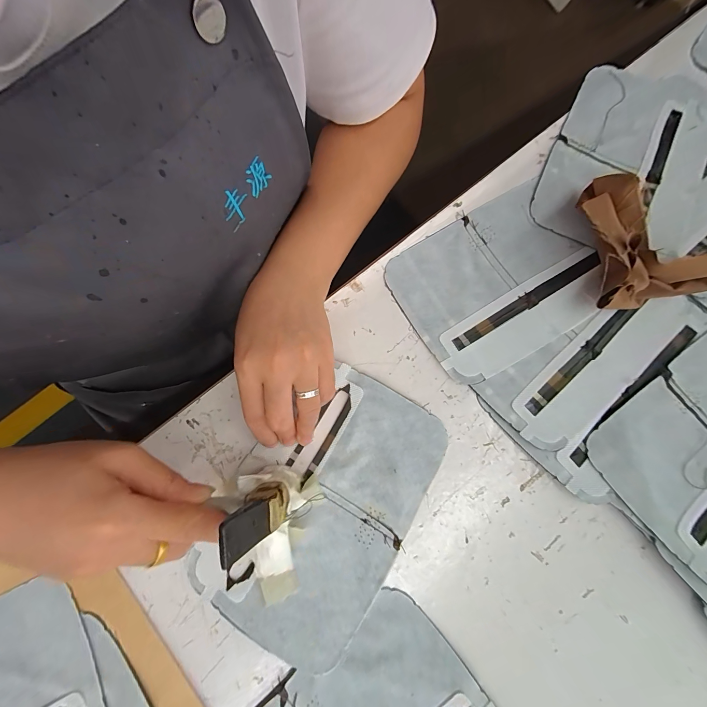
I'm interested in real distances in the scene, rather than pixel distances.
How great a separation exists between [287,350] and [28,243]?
0.415ft

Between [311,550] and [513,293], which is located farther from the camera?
[513,293]

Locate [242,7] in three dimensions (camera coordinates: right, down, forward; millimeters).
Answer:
(-47, -147, 133)

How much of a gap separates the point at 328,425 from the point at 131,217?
0.181 metres

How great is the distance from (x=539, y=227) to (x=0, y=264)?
0.359 metres

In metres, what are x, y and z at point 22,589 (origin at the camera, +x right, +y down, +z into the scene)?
(-0.233, 0.166, 0.220)

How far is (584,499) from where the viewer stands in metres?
0.233

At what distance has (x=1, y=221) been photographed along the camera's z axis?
0.120m

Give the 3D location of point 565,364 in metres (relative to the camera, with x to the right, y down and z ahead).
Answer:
(0.174, 0.009, 0.256)

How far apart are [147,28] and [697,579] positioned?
1.389ft

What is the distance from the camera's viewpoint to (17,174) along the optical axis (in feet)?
0.372

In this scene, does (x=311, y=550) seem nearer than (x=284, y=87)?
No

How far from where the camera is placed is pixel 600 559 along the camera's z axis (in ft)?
0.761

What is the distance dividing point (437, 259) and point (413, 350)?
3.40 inches

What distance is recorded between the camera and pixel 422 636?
0.722ft

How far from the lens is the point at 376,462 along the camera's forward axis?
0.804 ft

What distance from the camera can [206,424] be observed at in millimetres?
250

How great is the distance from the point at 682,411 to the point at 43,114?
411 mm

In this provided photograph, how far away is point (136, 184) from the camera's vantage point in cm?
14.2

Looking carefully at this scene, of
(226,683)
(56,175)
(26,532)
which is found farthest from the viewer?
(226,683)

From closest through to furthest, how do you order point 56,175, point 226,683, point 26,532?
point 56,175, point 26,532, point 226,683

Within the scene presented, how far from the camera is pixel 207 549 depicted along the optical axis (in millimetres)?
231

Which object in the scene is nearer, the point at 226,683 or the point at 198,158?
the point at 198,158
